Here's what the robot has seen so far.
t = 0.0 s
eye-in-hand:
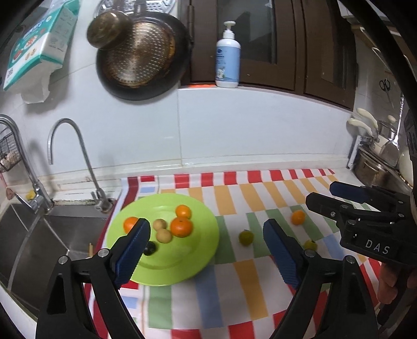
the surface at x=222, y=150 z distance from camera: 435 mm
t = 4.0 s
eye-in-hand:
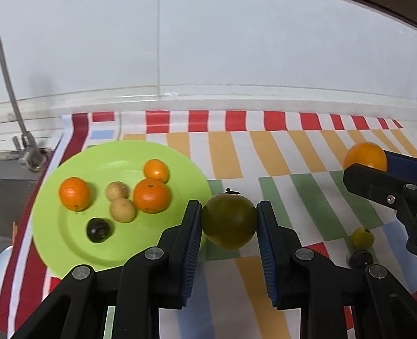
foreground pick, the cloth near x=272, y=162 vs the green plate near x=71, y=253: the green plate
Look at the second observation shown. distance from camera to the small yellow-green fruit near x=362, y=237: 237 mm
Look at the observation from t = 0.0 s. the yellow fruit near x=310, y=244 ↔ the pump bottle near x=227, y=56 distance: 442 mm
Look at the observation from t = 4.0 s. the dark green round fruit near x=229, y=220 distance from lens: 108 mm
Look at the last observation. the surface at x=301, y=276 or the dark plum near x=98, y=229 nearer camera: the surface at x=301, y=276
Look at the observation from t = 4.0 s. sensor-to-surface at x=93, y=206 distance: 274 mm
